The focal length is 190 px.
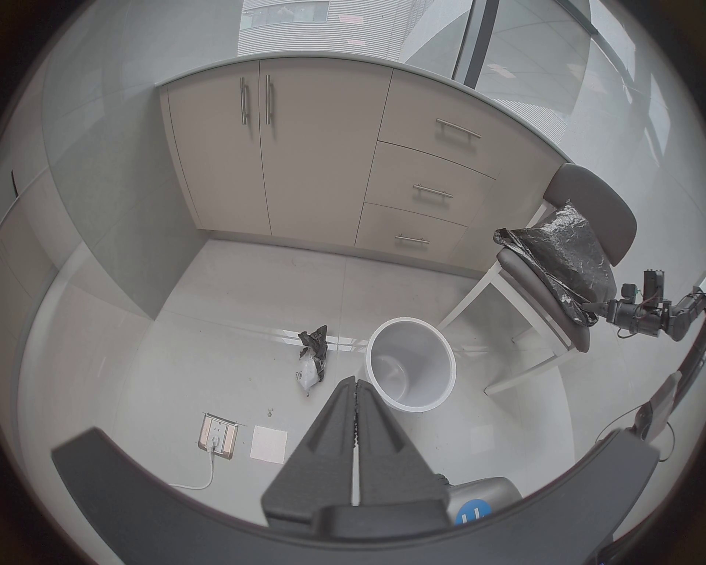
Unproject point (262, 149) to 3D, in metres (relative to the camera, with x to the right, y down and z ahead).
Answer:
(-0.299, -0.443, 0.514)

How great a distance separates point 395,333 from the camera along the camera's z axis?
0.517 m

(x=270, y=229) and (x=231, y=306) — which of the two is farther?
(x=270, y=229)

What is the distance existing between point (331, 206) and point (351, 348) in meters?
0.529

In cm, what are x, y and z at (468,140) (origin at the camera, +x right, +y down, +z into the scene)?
(36.4, -44.9, 45.2)

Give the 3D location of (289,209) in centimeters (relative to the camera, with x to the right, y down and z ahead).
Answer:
(-24.8, -29.0, 70.2)

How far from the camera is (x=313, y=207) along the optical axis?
0.692m

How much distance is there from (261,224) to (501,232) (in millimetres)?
894

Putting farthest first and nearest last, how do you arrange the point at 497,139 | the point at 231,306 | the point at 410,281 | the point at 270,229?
the point at 410,281
the point at 270,229
the point at 231,306
the point at 497,139

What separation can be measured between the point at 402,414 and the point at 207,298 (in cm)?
86.8

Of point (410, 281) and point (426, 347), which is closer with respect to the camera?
point (426, 347)

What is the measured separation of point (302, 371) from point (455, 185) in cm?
79.8

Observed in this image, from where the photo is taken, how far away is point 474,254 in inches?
32.37

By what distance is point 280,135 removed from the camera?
48.5 centimetres

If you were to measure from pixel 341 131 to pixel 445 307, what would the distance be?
0.832 metres

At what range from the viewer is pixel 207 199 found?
0.646 metres

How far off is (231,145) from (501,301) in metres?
1.482

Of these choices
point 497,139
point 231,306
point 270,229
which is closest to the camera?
point 497,139

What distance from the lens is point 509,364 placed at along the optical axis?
69.6 cm

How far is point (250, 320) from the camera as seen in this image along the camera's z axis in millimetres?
661

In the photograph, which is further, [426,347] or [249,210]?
[249,210]

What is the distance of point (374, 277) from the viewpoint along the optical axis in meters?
0.894

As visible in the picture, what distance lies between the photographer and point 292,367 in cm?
58.8
